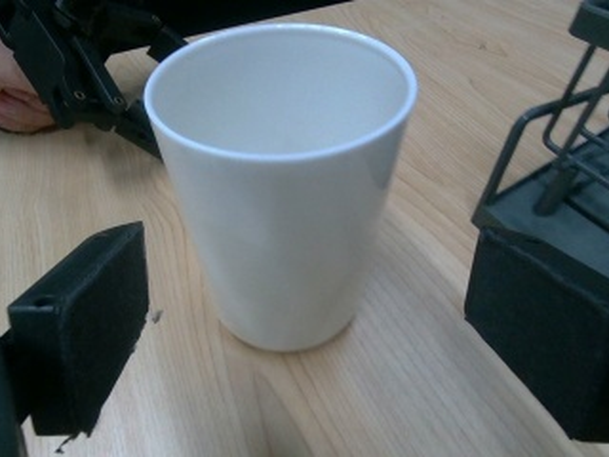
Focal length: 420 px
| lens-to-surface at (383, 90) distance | 13 cm |
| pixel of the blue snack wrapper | not visible |
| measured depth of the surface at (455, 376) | 16 cm |
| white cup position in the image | (282, 172) |
